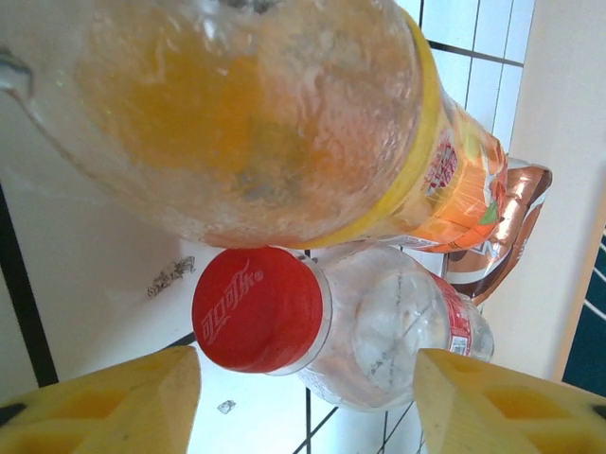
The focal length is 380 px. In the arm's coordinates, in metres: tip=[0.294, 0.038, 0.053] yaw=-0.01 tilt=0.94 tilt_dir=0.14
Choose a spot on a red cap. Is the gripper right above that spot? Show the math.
Red cap: at (258, 308)
Going straight down, the gripper lands at: (195, 309)
Offset right in the image ≈ -0.011 m (measured parallel to the ground, though from here the point appears right of the landing spot)
Offset up in the image ≈ 0.020 m
Image right, in the arm's axes = (cos(yaw), sin(yaw)) = (cos(-0.01), sin(-0.01)) = (1.000, -0.010)
Image up, in the arm's axes = (-sin(yaw), cos(yaw)) = (0.010, 1.000)
Move = offset right × image right + offset up × image up = -0.011 × (1.000, -0.010) + 0.020 × (0.010, 1.000) = (-0.011, 0.020) m
New position = tip + move = (0.294, 0.038) + (-0.011, 0.020) = (0.283, 0.058) m
Length of the move = √((-0.011)² + 0.020²) = 0.023 m
Lined up (within 0.02 m)? 0.023 ≥ 0.02, so no
